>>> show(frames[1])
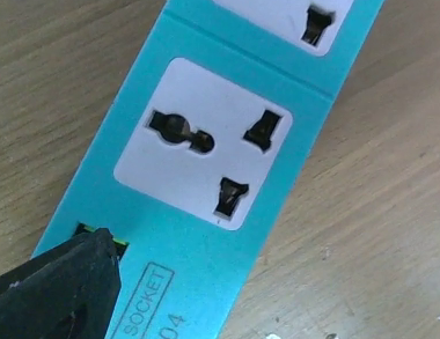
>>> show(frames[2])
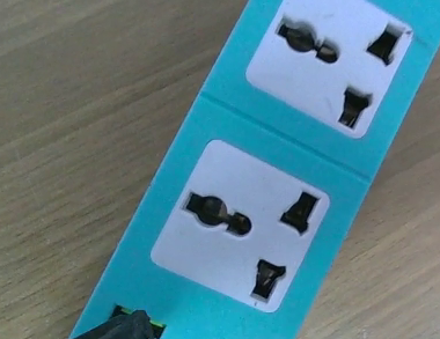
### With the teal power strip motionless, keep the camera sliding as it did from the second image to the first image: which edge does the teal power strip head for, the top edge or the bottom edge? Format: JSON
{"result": "the top edge"}

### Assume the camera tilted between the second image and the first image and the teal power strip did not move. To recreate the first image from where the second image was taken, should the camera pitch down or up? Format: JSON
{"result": "down"}

